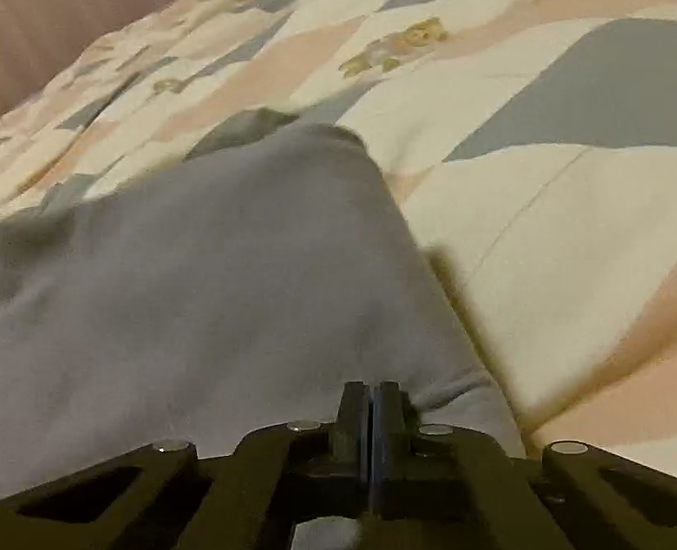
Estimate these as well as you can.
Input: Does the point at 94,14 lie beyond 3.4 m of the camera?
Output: No
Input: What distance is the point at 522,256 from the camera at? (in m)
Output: Somewhere near 0.194 m.
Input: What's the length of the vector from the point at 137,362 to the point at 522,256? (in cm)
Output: 12.4 cm
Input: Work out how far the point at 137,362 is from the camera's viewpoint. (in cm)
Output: 16.4 cm or so.
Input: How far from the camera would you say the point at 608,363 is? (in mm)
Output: Roughly 156 mm.
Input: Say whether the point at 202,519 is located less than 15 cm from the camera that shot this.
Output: Yes
